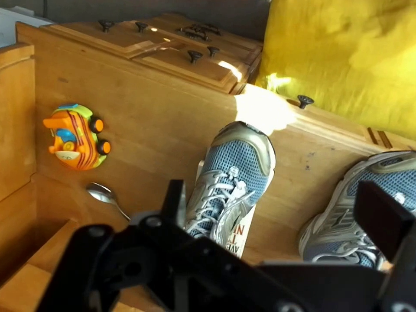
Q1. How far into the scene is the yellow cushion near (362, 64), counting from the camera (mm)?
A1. 620 millimetres

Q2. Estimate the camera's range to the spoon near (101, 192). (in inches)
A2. 24.9 inches

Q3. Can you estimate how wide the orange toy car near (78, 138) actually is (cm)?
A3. 8.5 centimetres

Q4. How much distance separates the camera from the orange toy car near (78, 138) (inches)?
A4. 21.5 inches

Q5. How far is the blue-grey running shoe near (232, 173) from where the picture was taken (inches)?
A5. 17.1 inches

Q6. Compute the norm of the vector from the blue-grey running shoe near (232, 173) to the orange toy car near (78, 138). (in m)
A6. 0.283 metres

